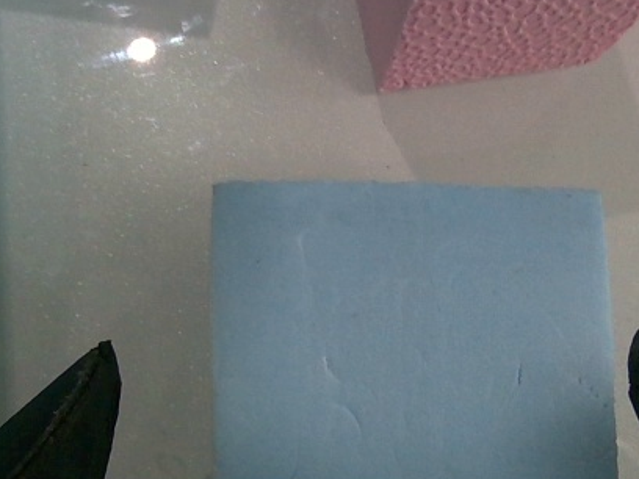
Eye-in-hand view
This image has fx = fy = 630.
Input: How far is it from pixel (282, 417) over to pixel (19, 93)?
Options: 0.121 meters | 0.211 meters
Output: 0.121 meters
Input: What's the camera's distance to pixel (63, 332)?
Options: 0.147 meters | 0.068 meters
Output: 0.147 meters
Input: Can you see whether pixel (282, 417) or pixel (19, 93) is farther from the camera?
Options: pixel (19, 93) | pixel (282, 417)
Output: pixel (19, 93)
